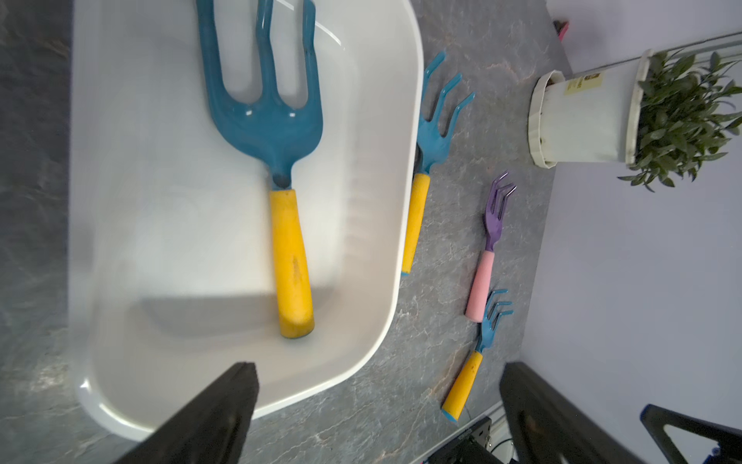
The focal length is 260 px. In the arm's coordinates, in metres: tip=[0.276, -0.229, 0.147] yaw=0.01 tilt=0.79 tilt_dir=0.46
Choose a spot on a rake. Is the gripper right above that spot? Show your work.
Rake: pixel (289, 241)
Going straight down, the gripper lands at: (254, 282)
Offset right in the image ≈ 0.017 m
Offset up in the image ≈ 0.030 m
Image right, in the arm's axes = (cos(yaw), sin(yaw)) = (cos(0.01), sin(0.01)) = (1.000, 0.010)
Image up, in the arm's axes = (-sin(yaw), cos(yaw)) = (-0.010, 1.000)
Move = offset right · image right + offset up · image up = 0.017 · (1.000, 0.010) + 0.030 · (-0.010, 1.000) = (0.017, 0.030) m
Target = tip + move = (0.276, -0.229) + (0.017, 0.030) = (0.293, -0.199) m
Distance to move = √(0.017² + 0.030²) = 0.034 m
Lined up (within 0.02 m)? 0.034 ≥ 0.02, so no
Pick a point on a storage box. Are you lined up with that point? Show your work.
Storage box: pixel (180, 200)
Going straight down, the gripper lands at: (254, 282)
Offset right in the image ≈ -0.038 m
Offset up in the image ≈ 0.056 m
Image right, in the arm's axes = (cos(yaw), sin(yaw)) = (cos(0.01), sin(0.01)) = (1.000, 0.010)
Image up, in the arm's axes = (-sin(yaw), cos(yaw)) = (-0.010, 1.000)
Move = offset right · image right + offset up · image up = -0.038 · (1.000, 0.010) + 0.056 · (-0.010, 1.000) = (-0.039, 0.056) m
Target = tip + move = (0.276, -0.229) + (-0.039, 0.056) = (0.237, -0.173) m
Distance to move = √((-0.039)² + 0.056²) = 0.068 m
Lined up (within 0.02 m)? 0.068 ≥ 0.02, so no
